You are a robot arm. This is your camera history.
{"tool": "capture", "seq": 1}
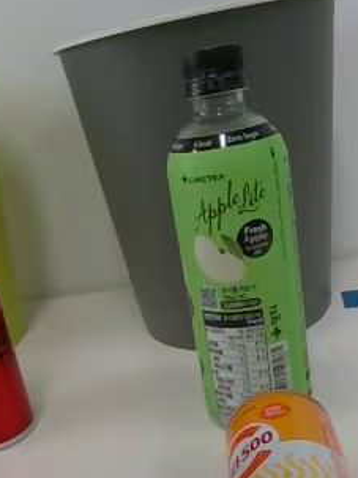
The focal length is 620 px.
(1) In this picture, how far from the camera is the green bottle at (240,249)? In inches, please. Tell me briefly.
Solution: About 12.4 in.
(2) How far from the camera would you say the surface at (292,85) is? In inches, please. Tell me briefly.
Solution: That's 16.4 in.
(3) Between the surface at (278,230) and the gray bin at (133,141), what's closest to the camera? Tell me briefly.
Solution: It's the surface at (278,230).
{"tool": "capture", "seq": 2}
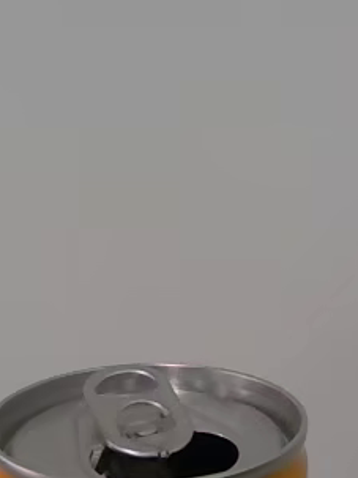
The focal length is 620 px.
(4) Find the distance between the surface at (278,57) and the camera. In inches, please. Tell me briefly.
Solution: The surface at (278,57) sits about 9.7 in away.
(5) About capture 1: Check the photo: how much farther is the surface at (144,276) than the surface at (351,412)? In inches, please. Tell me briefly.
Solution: About 4.8 in further away.
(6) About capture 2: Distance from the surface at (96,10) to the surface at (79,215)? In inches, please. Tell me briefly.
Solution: approx 3.2 in
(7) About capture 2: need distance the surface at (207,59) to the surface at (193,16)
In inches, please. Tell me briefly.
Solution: It's about 0.7 in.
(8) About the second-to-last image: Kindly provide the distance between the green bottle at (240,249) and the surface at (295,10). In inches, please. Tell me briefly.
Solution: They're about 6.7 in apart.
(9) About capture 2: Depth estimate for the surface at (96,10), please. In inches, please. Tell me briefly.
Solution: 10.2 in, roughly.
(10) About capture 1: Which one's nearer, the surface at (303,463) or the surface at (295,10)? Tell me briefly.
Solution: I'd say the surface at (303,463).
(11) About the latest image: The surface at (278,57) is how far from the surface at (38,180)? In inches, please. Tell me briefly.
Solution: Just about 4.2 in.
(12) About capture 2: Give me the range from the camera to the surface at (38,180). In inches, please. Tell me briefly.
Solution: About 10.4 in.
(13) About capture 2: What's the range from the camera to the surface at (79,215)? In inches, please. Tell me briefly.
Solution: Somewhere near 10.3 in.
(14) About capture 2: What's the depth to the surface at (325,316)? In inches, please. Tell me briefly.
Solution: Maybe 9.5 in.
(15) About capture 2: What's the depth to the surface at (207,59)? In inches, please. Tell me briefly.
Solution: 9.9 in, roughly.
